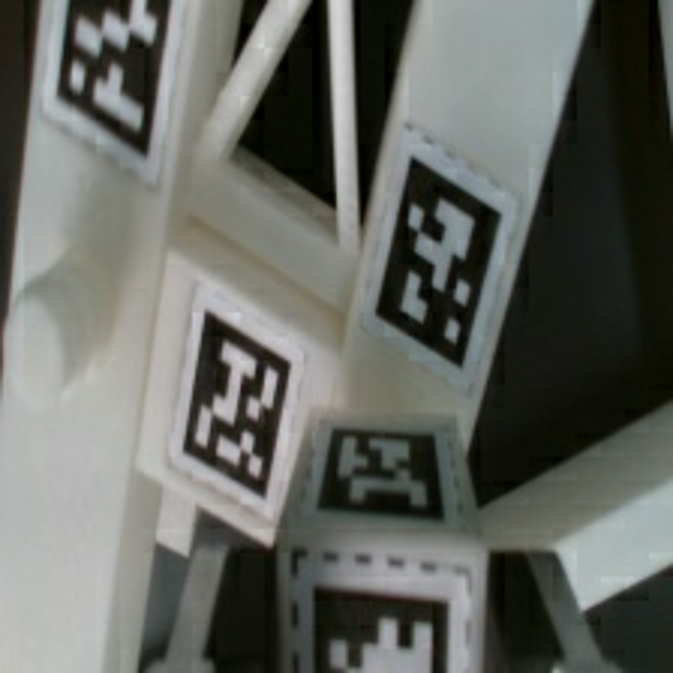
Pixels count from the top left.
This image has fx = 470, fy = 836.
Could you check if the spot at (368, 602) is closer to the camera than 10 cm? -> yes
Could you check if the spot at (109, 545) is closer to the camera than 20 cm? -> yes
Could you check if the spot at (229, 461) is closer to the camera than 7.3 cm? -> no
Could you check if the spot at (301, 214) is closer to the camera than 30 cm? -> yes
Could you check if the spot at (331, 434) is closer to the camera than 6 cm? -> no
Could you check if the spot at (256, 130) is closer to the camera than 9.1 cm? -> no
